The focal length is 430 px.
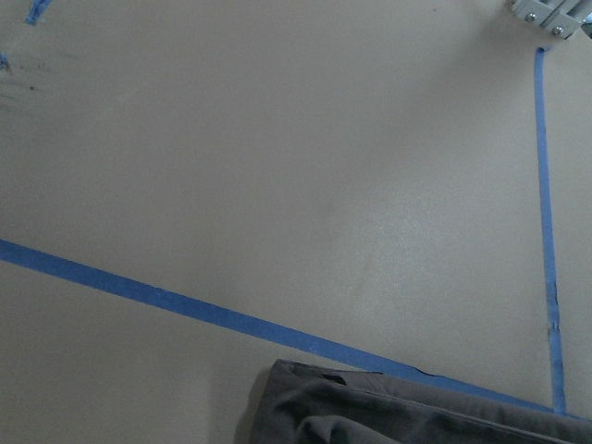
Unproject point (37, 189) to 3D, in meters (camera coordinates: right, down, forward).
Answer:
(-0.144, -0.020, 0.240)

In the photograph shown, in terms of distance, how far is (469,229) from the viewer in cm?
31.1

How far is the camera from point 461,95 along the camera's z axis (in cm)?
37.0

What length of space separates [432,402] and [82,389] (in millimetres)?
188

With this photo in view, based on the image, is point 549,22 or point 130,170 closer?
point 130,170

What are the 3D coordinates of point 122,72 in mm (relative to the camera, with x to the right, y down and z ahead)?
(-115, -101, 285)

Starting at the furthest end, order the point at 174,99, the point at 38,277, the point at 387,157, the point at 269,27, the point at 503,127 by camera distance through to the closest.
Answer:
the point at 503,127, the point at 269,27, the point at 387,157, the point at 174,99, the point at 38,277

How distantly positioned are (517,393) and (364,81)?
0.247 m

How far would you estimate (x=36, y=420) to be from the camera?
0.645ft

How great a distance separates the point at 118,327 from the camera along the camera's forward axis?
8.74 inches

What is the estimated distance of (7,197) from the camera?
233 millimetres

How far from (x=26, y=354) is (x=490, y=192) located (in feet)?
1.048

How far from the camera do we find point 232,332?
0.237 m

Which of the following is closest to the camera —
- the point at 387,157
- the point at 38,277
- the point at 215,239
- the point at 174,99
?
the point at 38,277

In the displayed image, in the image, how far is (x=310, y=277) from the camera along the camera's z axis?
0.860 feet

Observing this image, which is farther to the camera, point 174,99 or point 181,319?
point 174,99

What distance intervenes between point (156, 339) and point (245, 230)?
0.263 ft

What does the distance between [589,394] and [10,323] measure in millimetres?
348

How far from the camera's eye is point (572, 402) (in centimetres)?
27.7

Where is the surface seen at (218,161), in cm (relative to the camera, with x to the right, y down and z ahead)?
(-5.0, -4.1, 27.8)

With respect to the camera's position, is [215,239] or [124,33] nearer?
[215,239]

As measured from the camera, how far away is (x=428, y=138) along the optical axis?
0.338 meters

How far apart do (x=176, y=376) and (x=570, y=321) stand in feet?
0.882
